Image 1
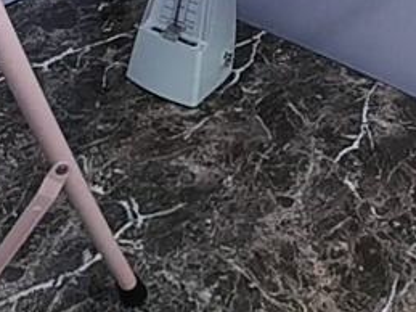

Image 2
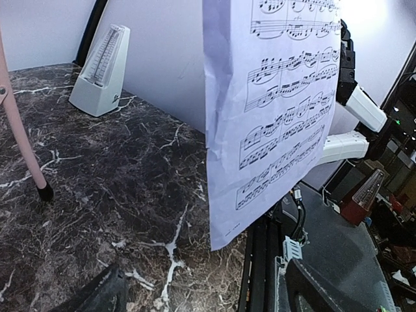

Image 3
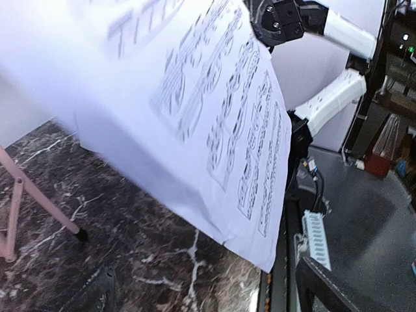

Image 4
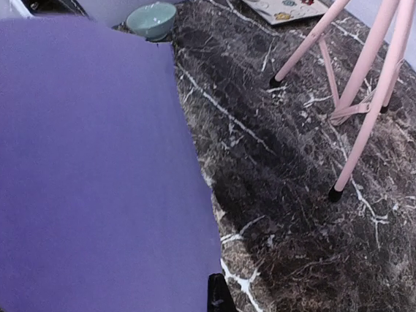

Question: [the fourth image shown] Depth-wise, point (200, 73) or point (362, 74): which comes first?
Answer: point (362, 74)

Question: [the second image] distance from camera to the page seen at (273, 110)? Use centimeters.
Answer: 14.5 cm

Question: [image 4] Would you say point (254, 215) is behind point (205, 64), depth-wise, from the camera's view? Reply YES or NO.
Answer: NO

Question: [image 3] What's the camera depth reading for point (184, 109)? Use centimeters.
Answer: 9.7 cm

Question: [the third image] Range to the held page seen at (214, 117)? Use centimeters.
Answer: 12.0 cm

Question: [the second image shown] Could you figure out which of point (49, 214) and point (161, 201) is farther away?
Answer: point (161, 201)

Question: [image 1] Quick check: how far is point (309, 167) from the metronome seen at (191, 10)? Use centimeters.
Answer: 19.9 cm

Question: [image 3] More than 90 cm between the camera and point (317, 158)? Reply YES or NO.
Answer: NO

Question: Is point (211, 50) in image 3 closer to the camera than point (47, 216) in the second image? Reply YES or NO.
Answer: YES

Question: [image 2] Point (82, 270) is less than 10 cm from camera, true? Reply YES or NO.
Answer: NO

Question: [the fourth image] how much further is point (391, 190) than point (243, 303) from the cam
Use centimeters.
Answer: 4.5 cm

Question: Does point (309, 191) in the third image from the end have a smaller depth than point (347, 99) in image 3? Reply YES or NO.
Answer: NO

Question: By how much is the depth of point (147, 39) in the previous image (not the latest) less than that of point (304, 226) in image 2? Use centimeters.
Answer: 39.2 cm

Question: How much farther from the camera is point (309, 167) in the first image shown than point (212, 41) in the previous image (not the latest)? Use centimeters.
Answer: 42.1 cm

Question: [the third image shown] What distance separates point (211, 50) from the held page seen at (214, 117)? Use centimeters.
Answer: 4.1 cm

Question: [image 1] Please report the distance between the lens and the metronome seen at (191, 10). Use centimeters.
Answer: 55.0 cm

